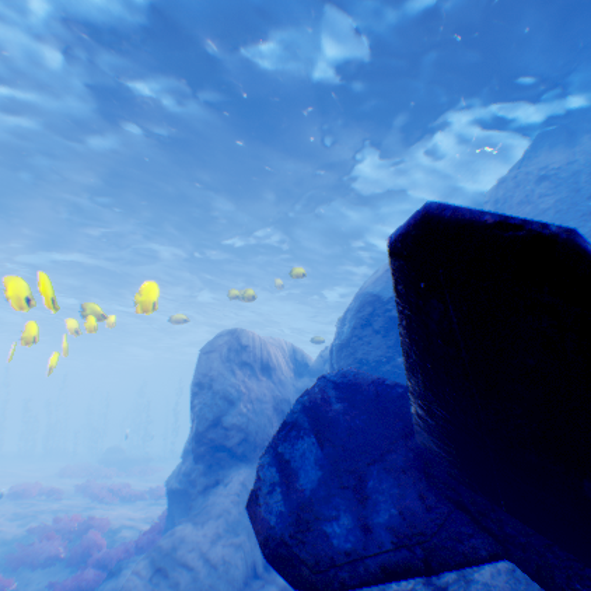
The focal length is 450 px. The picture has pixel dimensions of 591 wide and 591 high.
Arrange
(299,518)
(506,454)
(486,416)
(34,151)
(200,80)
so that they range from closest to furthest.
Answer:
(486,416), (506,454), (299,518), (200,80), (34,151)

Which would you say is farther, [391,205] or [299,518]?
[391,205]

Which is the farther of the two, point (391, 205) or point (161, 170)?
point (391, 205)

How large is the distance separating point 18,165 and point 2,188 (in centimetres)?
234

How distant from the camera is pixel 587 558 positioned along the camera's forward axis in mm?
2590

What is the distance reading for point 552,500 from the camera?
238 centimetres

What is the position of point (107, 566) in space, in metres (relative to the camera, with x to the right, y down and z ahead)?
(-5.53, 7.95, 12.50)

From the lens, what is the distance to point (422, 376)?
2.41m

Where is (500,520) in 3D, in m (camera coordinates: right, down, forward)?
(1.38, 1.53, 3.00)

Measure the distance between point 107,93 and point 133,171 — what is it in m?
4.09

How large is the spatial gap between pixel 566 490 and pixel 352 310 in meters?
10.2

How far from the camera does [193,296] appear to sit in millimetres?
32572

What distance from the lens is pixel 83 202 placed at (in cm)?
1898

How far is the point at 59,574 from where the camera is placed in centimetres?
1296

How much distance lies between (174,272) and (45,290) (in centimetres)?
2431

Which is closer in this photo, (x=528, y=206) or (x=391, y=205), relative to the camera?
(x=528, y=206)

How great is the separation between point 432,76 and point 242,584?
12876 mm

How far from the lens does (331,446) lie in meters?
3.82

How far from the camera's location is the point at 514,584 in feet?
15.2

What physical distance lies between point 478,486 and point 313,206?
16898 millimetres

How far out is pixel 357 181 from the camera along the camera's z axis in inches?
678

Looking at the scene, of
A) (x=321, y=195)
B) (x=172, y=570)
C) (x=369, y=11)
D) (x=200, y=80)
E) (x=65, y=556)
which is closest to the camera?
(x=172, y=570)

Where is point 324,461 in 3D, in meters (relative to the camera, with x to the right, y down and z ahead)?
(0.24, 1.41, 3.73)
